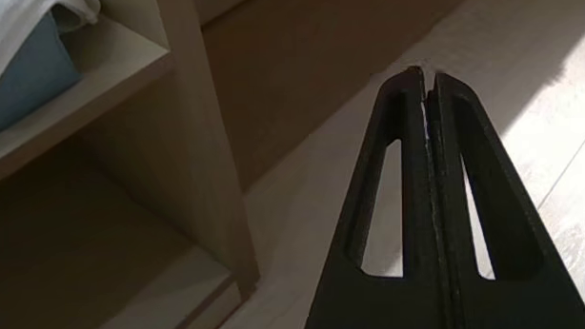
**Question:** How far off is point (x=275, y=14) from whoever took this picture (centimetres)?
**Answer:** Somewhere near 126.5 centimetres.

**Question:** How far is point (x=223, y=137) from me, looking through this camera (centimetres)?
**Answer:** Depth: 65.6 centimetres.

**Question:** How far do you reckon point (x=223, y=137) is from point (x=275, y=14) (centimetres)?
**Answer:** They're about 67.1 centimetres apart.

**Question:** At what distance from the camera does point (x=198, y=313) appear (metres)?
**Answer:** Approximately 0.777 metres.

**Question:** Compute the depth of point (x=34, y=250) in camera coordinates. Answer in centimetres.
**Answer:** The depth is 84.6 centimetres.

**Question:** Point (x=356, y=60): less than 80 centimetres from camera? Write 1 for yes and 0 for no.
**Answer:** 0

